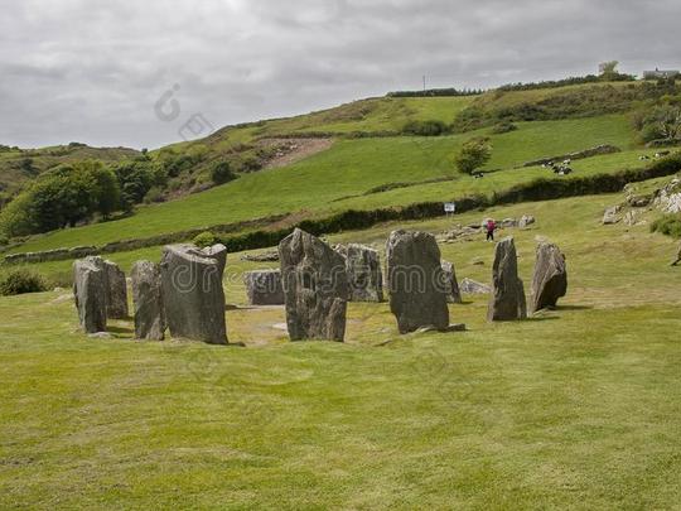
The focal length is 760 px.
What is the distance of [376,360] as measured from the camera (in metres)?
17.5

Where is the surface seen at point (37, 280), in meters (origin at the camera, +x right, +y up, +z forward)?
(-16.82, -1.40, 41.84)

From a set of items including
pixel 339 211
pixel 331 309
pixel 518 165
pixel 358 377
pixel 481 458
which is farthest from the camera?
pixel 518 165

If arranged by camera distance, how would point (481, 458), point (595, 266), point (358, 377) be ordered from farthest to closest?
point (595, 266), point (358, 377), point (481, 458)

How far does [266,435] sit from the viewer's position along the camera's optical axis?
479 inches

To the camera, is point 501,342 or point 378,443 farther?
point 501,342

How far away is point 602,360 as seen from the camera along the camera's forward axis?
16124 millimetres

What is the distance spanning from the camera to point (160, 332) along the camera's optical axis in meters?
21.1

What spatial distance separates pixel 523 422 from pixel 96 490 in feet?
21.4

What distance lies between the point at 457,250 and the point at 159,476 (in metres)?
36.8

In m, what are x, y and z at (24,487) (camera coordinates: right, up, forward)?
(-4.15, -3.05, 9.90)

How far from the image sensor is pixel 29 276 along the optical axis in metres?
41.6

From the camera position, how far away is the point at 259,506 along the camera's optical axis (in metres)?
9.27

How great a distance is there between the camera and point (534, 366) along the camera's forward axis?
1576cm

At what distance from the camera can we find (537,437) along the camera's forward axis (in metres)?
11.3

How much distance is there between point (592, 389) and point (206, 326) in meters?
10.5

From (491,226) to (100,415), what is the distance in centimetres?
3690

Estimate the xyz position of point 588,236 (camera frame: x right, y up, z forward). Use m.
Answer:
(13.75, 1.05, 42.58)

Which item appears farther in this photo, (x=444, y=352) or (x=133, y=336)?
(x=133, y=336)

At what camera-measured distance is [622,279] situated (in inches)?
1195

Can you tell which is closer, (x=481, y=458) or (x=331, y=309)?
(x=481, y=458)

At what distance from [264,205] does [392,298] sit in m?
58.5

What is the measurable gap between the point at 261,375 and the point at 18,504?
7.39 meters
